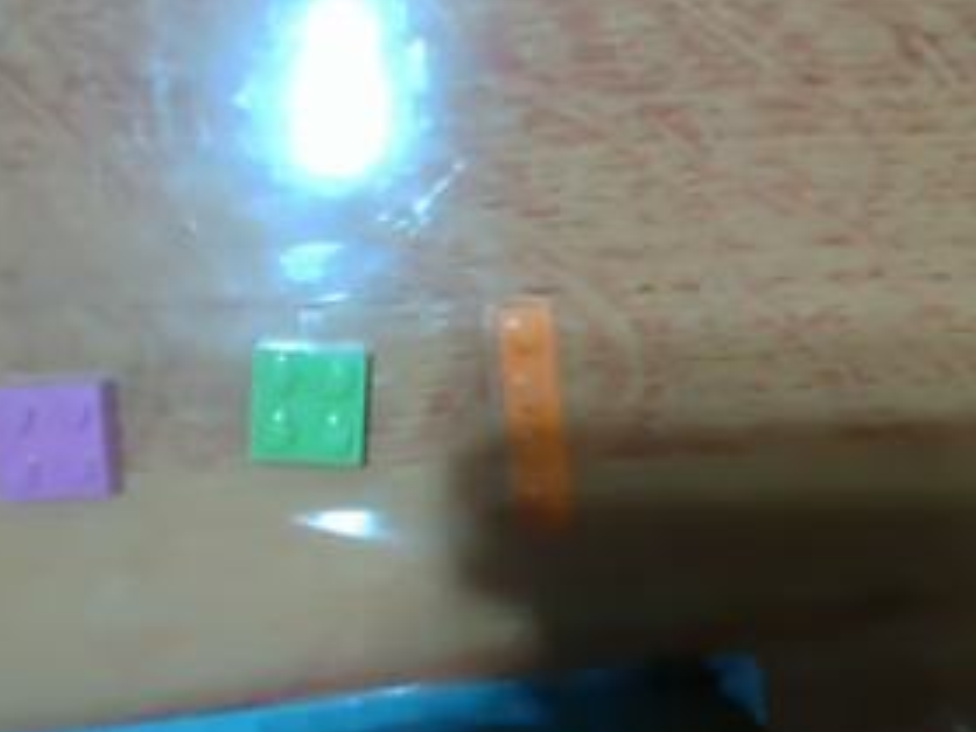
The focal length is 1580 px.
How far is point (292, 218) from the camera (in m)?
0.230
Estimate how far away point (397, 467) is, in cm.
23.3
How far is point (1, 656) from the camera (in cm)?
23.4
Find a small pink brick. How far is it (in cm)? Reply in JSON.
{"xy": [50, 422], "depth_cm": 22.3}
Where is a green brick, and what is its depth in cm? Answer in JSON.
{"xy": [306, 383], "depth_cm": 22.5}
